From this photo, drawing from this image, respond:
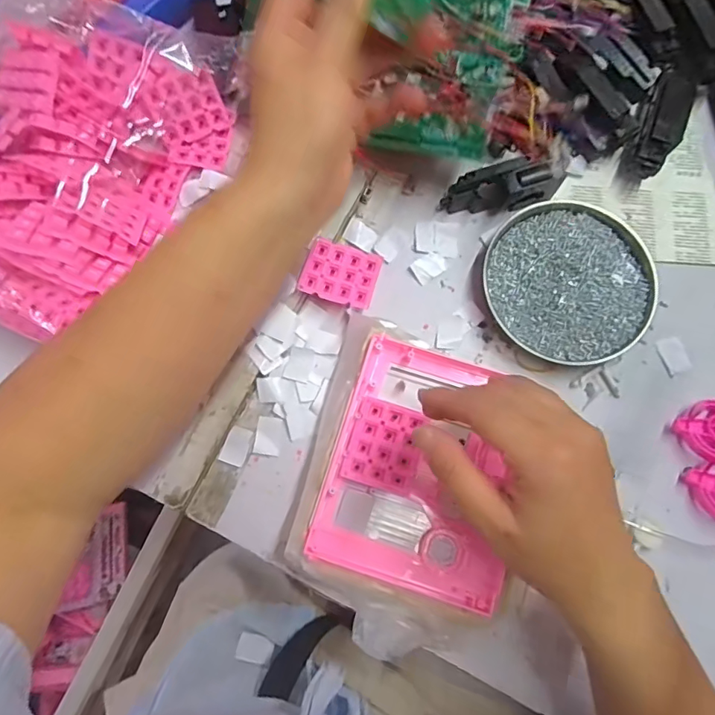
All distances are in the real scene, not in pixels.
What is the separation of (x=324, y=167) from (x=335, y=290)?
0.152 meters

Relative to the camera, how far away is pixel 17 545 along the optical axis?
0.240m

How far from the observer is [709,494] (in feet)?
1.217

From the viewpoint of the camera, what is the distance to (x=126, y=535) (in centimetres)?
71.7

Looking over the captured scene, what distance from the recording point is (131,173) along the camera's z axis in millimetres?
416

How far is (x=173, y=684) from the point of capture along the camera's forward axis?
0.379 metres

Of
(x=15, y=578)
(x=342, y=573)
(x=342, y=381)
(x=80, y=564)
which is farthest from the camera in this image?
(x=80, y=564)

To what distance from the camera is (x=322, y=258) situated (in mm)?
405

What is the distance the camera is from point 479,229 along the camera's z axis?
43.0 cm

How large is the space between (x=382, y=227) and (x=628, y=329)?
21.7 centimetres

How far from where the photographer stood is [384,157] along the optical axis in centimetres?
44.0

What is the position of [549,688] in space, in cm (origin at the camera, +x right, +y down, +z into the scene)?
(14.0, 24.2, 35.9)

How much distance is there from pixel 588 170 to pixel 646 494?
0.280 metres

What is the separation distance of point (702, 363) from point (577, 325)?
11.0 cm

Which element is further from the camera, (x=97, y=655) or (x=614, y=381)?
(x=97, y=655)

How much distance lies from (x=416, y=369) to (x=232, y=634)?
0.278m

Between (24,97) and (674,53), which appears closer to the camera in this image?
(24,97)

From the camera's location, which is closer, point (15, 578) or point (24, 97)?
point (15, 578)

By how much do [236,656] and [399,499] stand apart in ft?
0.690

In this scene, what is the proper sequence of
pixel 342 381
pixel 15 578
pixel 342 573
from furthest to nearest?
pixel 342 381 → pixel 342 573 → pixel 15 578

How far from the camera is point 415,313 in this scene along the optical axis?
0.414 metres

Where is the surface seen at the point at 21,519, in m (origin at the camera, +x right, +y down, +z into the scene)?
(-0.166, 0.080, 0.242)

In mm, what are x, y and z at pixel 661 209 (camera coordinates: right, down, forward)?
(267, -130, 431)
